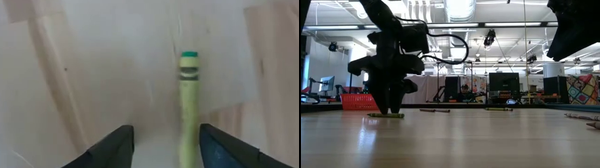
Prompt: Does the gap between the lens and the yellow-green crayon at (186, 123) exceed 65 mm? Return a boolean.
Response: True

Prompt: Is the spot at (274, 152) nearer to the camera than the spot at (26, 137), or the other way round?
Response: spot at (26, 137)

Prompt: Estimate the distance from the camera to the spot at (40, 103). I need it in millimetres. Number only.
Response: 90

